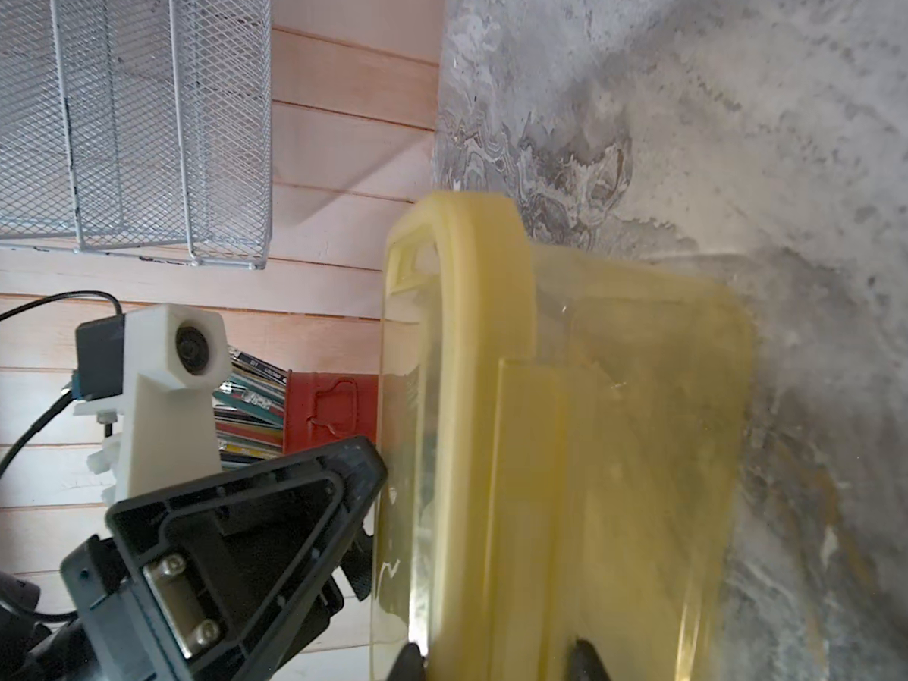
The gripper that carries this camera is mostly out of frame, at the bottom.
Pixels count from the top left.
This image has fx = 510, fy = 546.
How far is the yellow lid from the fingertips, broken down into sideways, up-down and forward-back? [millimeters] Reply in plain English. Answer: 5 mm to the right, 27 mm up and 3 mm back, gripper frame.
